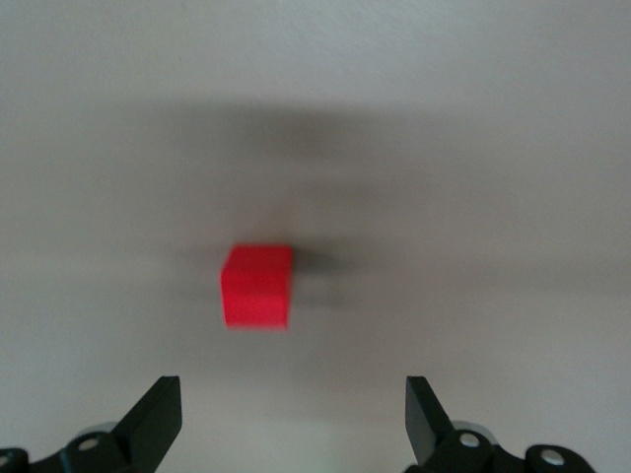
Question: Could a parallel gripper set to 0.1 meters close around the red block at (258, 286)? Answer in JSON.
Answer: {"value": true}

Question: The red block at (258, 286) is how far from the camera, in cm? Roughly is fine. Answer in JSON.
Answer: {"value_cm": 28}

